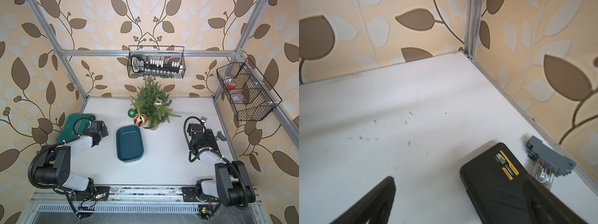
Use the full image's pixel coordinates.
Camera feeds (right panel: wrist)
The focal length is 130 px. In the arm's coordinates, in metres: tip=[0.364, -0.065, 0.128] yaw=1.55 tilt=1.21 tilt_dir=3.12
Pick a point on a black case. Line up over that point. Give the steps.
Black case: at (498, 183)
Where the gripper would land: (455, 211)
Error right in the picture ~ 0.064 m
Error up in the picture ~ 0.031 m
Picture right, in the arm's axes = (cos(yaw), sin(yaw)) = (cos(1.55), sin(1.55)) = (0.021, 1.000)
Picture up, in the arm's axes = (-sin(yaw), cos(yaw)) = (-1.000, 0.021)
Move = error right * picture right + error up * picture up = 0.064 * (0.021, 1.000) + 0.031 * (-1.000, 0.021) = (-0.030, 0.065) m
New position = tip + move = (0.364, -0.065) + (-0.030, 0.065) = (0.334, 0.000) m
Length of the move = sqrt((-0.030)**2 + 0.065**2) = 0.072 m
Lined up before moving (within 0.02 m)? 0.072 >= 0.02, so no
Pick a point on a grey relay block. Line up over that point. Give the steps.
Grey relay block: at (547, 157)
Where the gripper would land: (455, 211)
Error right in the picture ~ 0.164 m
Error up in the picture ~ 0.074 m
Picture right, in the arm's axes = (cos(yaw), sin(yaw)) = (cos(1.55), sin(1.55)) = (0.021, 1.000)
Picture up, in the arm's axes = (-sin(yaw), cos(yaw)) = (-1.000, 0.021)
Move = error right * picture right + error up * picture up = 0.164 * (0.021, 1.000) + 0.074 * (-1.000, 0.021) = (-0.071, 0.166) m
New position = tip + move = (0.364, -0.065) + (-0.071, 0.166) = (0.293, 0.101) m
Length of the move = sqrt((-0.071)**2 + 0.166**2) = 0.181 m
Lined up before moving (within 0.02 m)? 0.181 >= 0.02, so no
